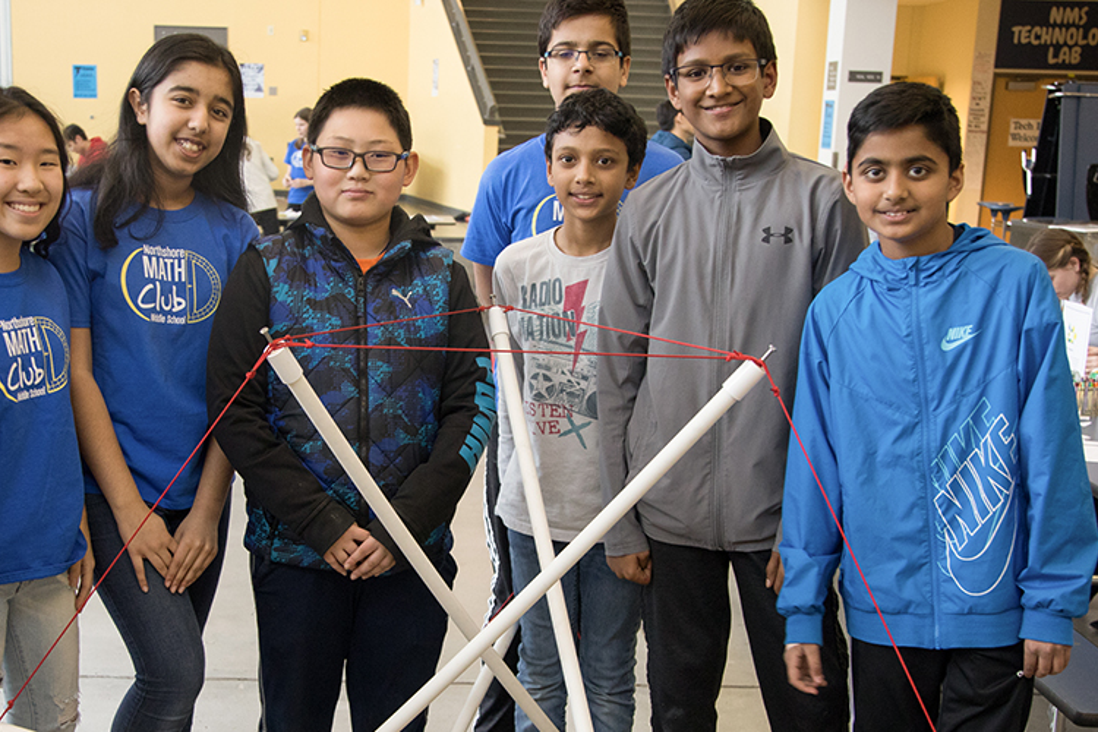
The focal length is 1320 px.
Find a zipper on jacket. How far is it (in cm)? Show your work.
Position in the image: (925, 448)
Endpoints: (912, 259), (940, 643)
Span in the image = sqrt((940 - 912)^2 + (643 - 259)^2) = 385 px
True span ≈ 53.2 cm
Distance = focal length * true span / span in the image = 1320 * 53.2 / 385 = 182.4 cm
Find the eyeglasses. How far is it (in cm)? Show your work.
Position in the image: (352, 157)
Endpoints: (305, 148), (409, 157)
Span in the image = sqrt((409 - 305)^2 + (157 - 148)^2) = 104 px
True span ≈ 15.2 cm
Distance = focal length * true span / span in the image = 1320 * 15.2 / 104 = 192.9 cm
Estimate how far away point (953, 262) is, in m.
1.82
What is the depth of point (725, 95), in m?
1.99
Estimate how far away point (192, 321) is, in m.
1.96
